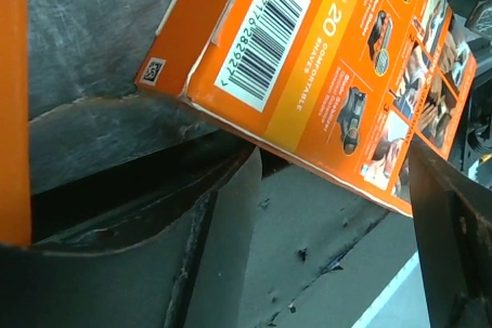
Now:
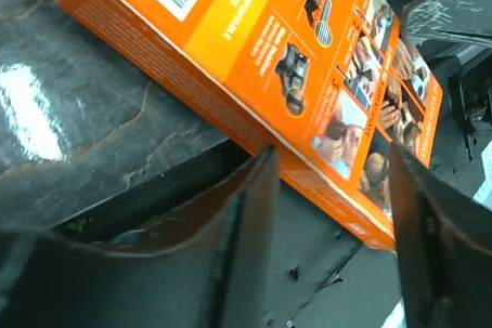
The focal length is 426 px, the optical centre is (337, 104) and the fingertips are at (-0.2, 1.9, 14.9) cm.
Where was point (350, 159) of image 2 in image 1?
[389, 170]
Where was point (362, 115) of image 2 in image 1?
[404, 126]
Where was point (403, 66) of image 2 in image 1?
[447, 59]
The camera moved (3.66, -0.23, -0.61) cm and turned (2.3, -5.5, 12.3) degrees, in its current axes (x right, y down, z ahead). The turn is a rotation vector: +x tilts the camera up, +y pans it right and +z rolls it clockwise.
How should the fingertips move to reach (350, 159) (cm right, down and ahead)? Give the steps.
Match in image 1: (389, 170)
Lens distortion: small
With the camera's turn undone = (389, 170) rotated by (-2.3, 5.5, -12.3) degrees = (446, 171)
Shift in x = 446 − 350 = 96 px
Pixels from centre = 446 − 337 = 109 px
Depth = (focal length × move right − pixels from centre × move ahead) / shift = (426 × 3.66 − 109 × (-0.61)) / 96 = (1559.16 − (-66.49)) / 96 = 1625.65 / 96 = 16.9 cm
Right of the camera = (x − centre x) × depth / focal length = (350 − 337) × 16.9 / 426 = 0.5 cm
Down from the camera = (y − centre y) × depth / focal length = (159 − 104) × 16.9 / 426 = 2.2 cm
Offset = (right, down, depth) − fingertips = (0.5, 2.2, 16.9) − (-0.2, 1.9, 14.9) = (0.7, 0.3, 2.0) cm
Would the fingertips close on that exact spot? no
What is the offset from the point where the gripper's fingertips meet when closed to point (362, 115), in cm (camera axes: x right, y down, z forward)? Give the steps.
Match in image 1: (404, 126)
Lens distortion: small
With the camera's turn undone = (404, 126) rotated by (-2.3, 5.5, -12.3) degrees = (452, 124)
Shift in x = 452 − 362 = 90 px
Pixels from centre = 452 − 337 = 115 px
Depth = (focal length × move right − pixels from centre × move ahead) / shift = (426 × 3.66 − 115 × (-0.61)) / 90 = (1559.16 − (-70.15)) / 90 = 1629.31 / 90 = 18.1 cm
Right of the camera = (x − centre x) × depth / focal length = (362 − 337) × 18.1 / 426 = 1.1 cm
Down from the camera = (y − centre y) × depth / focal length = (115 − 104) × 18.1 / 426 = 0.5 cm
Offset = (right, down, depth) − fingertips = (1.1, 0.5, 18.1) − (-0.2, 1.9, 14.9) = (1.3, -1.4, 3.2) cm
Would the fingertips close on that exact spot? no
